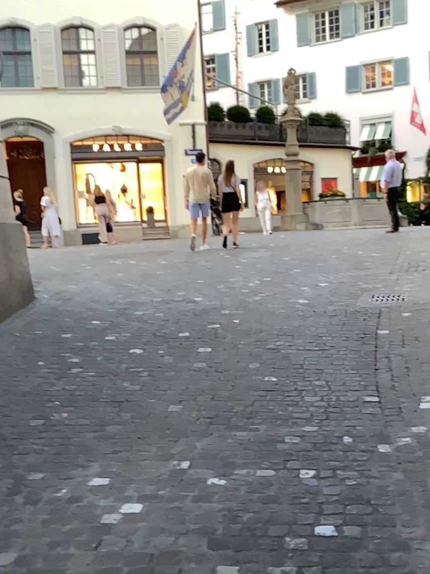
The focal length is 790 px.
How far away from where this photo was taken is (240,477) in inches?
145

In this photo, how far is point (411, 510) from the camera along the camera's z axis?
3.22 metres

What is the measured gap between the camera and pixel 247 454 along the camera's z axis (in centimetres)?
396

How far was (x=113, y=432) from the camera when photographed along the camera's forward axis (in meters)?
4.40

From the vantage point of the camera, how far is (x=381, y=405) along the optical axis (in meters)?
4.57

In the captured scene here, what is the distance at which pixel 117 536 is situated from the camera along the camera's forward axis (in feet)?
10.3

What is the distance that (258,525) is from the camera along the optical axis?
3.18 m
